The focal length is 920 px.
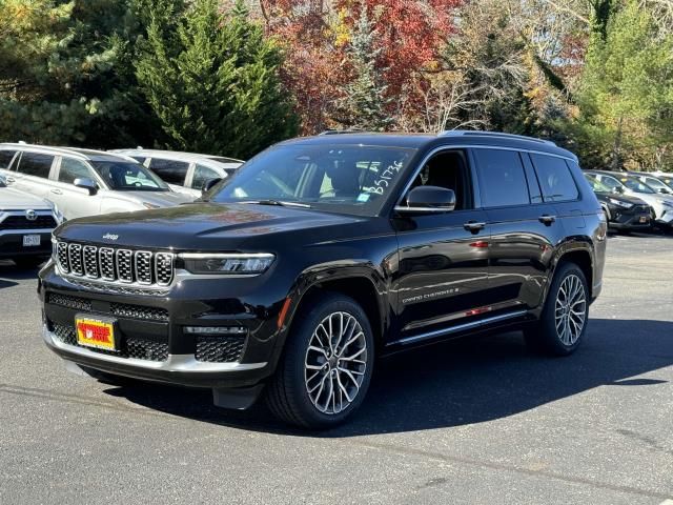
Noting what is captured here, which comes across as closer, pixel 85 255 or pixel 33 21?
pixel 85 255

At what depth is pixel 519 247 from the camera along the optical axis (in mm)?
7223

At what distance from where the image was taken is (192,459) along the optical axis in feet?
16.0

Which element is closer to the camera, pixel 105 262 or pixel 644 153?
pixel 105 262

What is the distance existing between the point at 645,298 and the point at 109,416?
8.62 meters

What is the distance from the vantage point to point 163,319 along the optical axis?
5.04m

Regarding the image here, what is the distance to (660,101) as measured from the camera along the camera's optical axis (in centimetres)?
3819

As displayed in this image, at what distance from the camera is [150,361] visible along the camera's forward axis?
5.15 metres

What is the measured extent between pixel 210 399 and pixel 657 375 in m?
3.69

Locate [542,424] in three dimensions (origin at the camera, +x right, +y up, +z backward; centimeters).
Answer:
(130, -109, -583)

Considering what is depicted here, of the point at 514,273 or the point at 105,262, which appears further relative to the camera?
the point at 514,273

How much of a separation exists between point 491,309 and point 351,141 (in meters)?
1.65

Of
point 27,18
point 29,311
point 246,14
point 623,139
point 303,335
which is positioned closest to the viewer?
point 303,335

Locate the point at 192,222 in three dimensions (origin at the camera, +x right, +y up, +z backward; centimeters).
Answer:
(-86, 18, -550)

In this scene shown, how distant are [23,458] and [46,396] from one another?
126 centimetres

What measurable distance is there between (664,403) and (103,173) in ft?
33.4

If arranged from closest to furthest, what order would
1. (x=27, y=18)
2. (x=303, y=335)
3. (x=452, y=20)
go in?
(x=303, y=335), (x=27, y=18), (x=452, y=20)

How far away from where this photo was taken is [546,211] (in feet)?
25.2

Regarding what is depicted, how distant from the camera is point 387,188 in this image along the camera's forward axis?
6.18 metres

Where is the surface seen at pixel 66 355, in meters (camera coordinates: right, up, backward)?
(-1.64, -0.62, -5.58)

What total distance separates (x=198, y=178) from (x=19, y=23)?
8188mm

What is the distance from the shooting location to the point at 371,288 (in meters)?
5.77

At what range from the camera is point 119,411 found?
18.7ft
